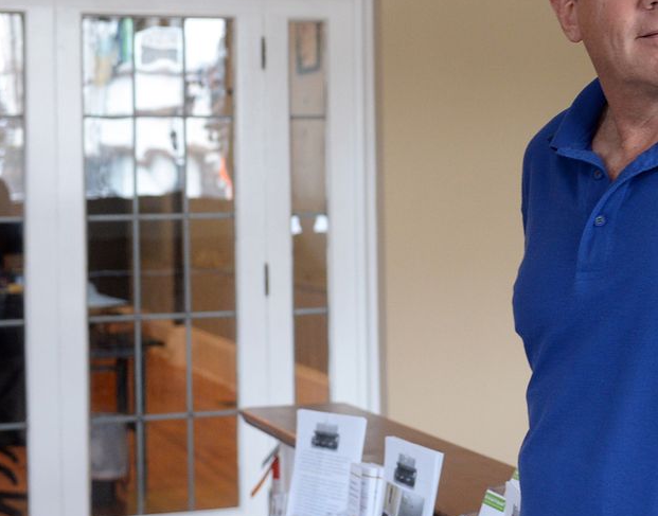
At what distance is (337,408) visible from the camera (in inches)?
141

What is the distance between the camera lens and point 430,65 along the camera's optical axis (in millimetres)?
5287

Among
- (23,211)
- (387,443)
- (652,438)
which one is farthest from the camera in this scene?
(23,211)

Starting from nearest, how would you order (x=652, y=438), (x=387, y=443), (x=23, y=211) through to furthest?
(x=652, y=438)
(x=387, y=443)
(x=23, y=211)

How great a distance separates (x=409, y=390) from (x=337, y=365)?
0.30 metres

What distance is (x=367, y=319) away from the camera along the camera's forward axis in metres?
5.31

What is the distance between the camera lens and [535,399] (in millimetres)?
1493

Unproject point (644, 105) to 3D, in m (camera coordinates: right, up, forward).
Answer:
(0.34, 0.17, 1.44)

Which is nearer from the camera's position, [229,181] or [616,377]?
[616,377]

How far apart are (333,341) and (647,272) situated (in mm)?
4007

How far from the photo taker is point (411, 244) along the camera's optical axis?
5256 millimetres

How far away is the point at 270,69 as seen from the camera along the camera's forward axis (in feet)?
17.2

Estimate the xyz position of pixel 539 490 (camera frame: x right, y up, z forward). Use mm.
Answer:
(225, -248, 1407)

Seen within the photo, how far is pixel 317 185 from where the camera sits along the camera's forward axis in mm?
5289

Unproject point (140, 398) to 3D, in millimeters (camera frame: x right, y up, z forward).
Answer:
(-724, -543, 5153)

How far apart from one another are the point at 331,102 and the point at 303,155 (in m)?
0.23

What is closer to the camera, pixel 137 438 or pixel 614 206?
pixel 614 206

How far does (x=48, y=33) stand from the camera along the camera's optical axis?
5034mm

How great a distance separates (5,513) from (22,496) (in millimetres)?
86

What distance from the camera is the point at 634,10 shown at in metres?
1.41

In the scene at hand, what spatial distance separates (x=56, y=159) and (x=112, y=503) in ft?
4.33

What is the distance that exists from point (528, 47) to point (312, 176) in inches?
40.5

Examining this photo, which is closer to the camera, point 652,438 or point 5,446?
point 652,438
